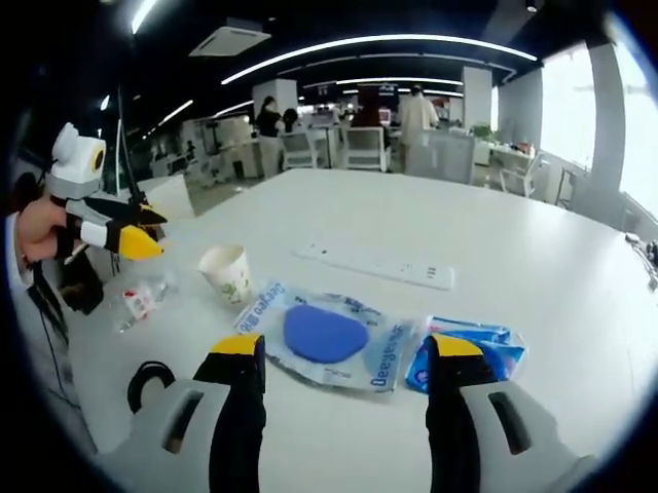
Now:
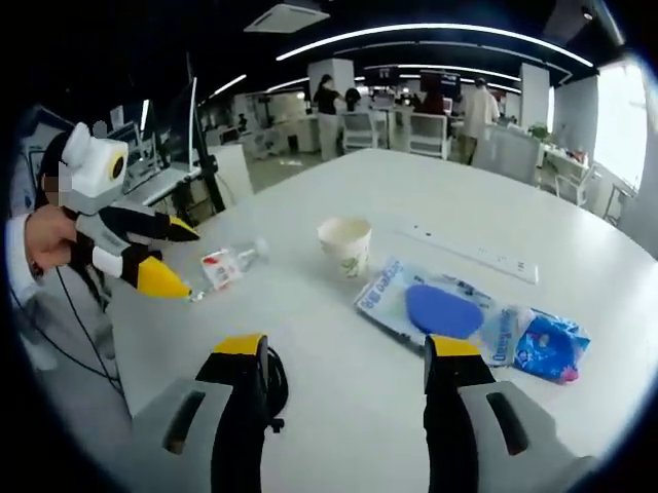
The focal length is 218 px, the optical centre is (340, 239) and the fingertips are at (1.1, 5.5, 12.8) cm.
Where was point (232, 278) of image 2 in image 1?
[149, 308]
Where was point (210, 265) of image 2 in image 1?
[129, 298]
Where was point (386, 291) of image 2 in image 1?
[264, 314]
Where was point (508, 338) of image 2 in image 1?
[391, 360]
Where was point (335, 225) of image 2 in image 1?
[214, 254]
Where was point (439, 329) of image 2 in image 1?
[313, 351]
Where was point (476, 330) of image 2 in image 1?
[358, 351]
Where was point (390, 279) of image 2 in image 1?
[268, 302]
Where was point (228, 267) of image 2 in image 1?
[143, 298]
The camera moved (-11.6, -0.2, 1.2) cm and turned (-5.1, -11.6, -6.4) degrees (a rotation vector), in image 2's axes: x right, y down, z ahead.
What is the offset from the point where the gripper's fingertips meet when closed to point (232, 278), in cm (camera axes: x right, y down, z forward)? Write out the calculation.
In image 1: (149, 308)
Lens distortion: too large to triangulate
Depth by eye ≈ 31.9 cm
Right of the camera ≈ -17.5 cm
Down from the camera ≈ 6.4 cm
From the fingertips = (right, down, depth) − fingertips = (-17.5, 6.4, 31.9) − (1.1, 5.5, 12.8) = (-18.6, 0.9, 19.1) cm
Would closing now pinch that exact spot? no
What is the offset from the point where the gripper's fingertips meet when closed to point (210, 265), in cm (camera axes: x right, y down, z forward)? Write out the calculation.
In image 1: (129, 298)
Lens distortion: too large to triangulate
Depth by eye ≈ 28.9 cm
Right of the camera ≈ -19.9 cm
Down from the camera ≈ 4.0 cm
From the fingertips = (right, down, depth) − fingertips = (-19.9, 4.0, 28.9) − (1.1, 5.5, 12.8) = (-21.0, -1.5, 16.1) cm
Would closing now pinch that exact spot? no
